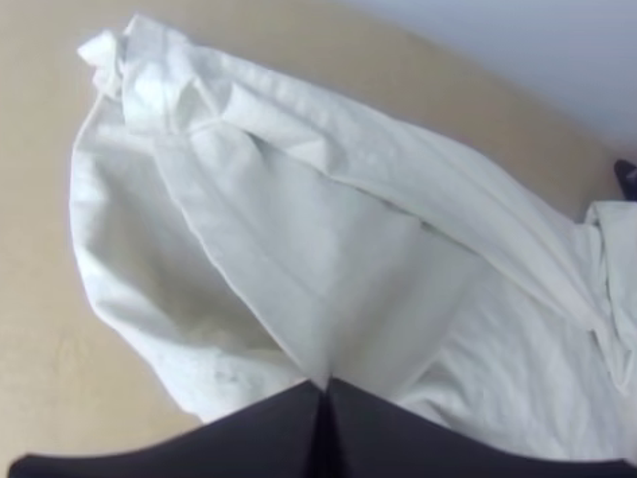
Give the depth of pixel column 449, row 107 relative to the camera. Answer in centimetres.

42.9 centimetres

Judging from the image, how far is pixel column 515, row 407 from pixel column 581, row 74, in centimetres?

64.0 centimetres

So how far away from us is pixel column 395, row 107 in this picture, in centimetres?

37.8 centimetres

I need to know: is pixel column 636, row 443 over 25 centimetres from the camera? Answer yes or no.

yes

